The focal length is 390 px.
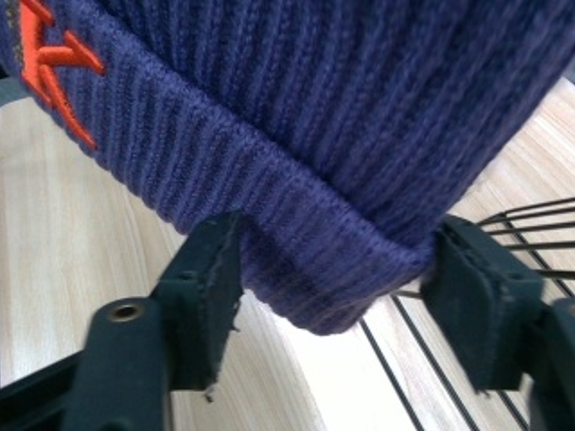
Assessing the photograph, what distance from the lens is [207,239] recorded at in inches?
3.47

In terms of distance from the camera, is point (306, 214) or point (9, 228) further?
point (9, 228)

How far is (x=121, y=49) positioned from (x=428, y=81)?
9.2 cm

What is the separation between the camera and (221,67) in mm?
113

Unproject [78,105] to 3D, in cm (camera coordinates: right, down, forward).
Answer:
(-7.7, -4.1, 14.6)

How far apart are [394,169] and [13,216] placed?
0.375m

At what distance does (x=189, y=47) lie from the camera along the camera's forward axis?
0.377 ft

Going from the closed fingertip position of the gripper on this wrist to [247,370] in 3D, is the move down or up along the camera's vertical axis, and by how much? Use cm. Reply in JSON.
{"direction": "down", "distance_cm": 10.4}

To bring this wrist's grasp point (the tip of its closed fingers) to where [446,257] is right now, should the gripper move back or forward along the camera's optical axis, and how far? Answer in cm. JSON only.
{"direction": "back", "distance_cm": 2.3}

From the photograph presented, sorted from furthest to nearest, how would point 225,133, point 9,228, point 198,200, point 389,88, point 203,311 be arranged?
point 9,228 → point 198,200 → point 225,133 → point 389,88 → point 203,311

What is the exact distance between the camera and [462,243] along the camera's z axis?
0.087 m

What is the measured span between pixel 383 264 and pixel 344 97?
0.158ft

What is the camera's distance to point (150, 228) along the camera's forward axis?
0.344 metres

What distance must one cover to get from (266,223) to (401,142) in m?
0.054

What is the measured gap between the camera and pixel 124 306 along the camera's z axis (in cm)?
6.9

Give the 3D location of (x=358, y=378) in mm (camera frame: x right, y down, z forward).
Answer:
(50, 114, 271)

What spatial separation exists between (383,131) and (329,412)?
0.223 metres

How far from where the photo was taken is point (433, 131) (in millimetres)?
92

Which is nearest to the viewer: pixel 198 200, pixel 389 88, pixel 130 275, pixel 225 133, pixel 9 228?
pixel 389 88

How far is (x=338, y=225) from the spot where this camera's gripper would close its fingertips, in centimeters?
0.5

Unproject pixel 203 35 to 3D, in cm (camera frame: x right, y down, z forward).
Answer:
(-2.3, -5.1, 11.0)

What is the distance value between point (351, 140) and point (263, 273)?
0.065 metres

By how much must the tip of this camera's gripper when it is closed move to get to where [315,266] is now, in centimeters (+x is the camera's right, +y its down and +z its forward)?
(-0.3, 1.1, 1.7)

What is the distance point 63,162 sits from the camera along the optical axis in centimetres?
39.0

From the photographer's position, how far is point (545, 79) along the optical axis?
78 millimetres

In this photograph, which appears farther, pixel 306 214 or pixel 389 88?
pixel 306 214

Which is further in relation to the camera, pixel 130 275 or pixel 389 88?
pixel 130 275
